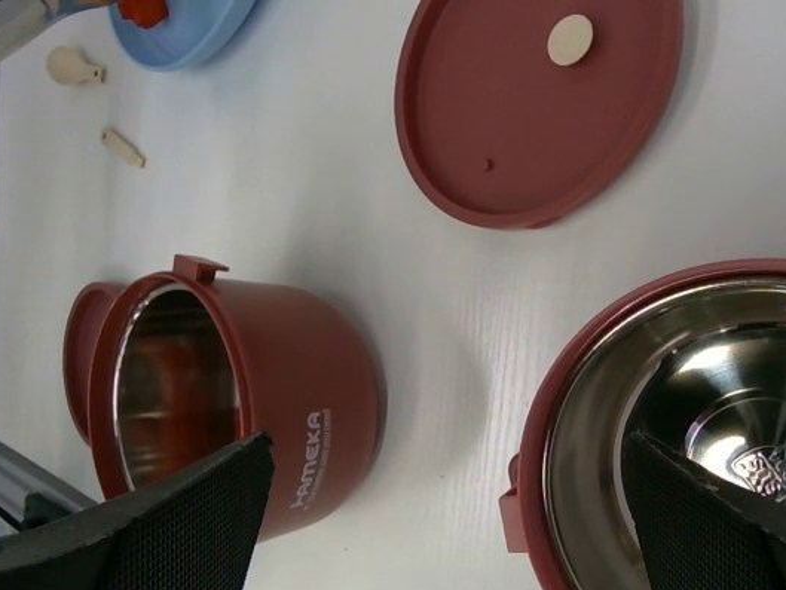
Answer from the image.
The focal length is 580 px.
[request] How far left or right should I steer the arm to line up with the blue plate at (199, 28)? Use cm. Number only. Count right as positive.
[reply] -18.0
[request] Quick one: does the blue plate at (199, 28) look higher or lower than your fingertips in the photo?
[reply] higher
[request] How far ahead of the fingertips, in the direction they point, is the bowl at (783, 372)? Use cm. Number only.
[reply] 4.9
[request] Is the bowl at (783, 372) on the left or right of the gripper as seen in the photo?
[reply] right
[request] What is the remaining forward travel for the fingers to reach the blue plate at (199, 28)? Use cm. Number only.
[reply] 36.5
